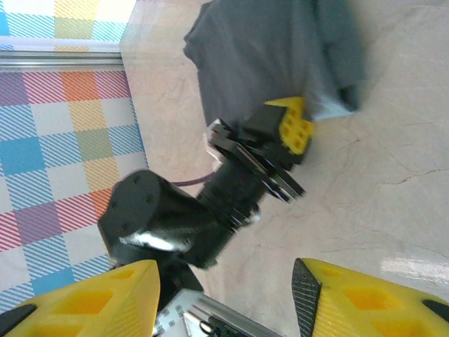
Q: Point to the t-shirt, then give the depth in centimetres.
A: <267, 57>, 32.6 centimeters
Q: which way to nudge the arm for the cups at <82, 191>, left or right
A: not visible
